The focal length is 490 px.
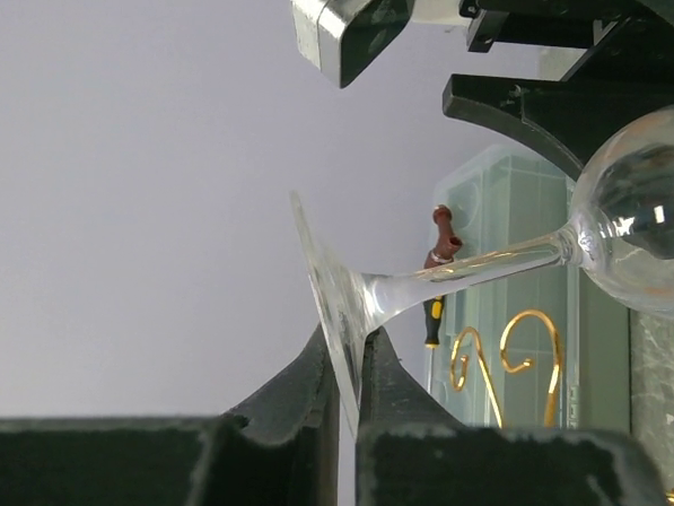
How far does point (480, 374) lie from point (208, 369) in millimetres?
383

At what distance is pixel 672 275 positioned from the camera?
0.127 metres

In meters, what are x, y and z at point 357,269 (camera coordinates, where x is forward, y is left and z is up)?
(0.763, -0.033, -0.026)

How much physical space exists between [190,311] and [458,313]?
378 mm

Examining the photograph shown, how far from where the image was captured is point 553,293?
57.1 centimetres

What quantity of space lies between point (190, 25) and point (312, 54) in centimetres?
68.3

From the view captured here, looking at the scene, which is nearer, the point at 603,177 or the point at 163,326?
the point at 603,177

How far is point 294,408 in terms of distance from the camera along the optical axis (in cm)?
7.7

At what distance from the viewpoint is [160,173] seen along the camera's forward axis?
730 millimetres

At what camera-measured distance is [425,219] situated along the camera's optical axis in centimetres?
79.6

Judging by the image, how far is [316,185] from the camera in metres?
0.769

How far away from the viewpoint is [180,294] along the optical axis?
2.347 ft

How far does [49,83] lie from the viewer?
721 millimetres

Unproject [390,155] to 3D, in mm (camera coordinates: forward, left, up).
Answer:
(799, -89, 160)

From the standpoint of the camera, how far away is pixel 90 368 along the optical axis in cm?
68.4

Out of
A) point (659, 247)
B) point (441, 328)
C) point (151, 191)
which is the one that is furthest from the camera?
point (151, 191)

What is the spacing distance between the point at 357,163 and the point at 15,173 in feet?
1.567

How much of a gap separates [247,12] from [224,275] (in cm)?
41.2

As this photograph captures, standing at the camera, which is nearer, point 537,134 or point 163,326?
point 537,134

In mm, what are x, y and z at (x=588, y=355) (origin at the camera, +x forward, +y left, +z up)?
(553, -300, -122)

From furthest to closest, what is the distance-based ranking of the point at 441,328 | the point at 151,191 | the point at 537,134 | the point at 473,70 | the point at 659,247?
the point at 473,70 > the point at 151,191 > the point at 441,328 > the point at 537,134 > the point at 659,247

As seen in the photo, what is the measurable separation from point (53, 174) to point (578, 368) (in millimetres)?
732

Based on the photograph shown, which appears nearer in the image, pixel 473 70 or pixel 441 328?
pixel 441 328
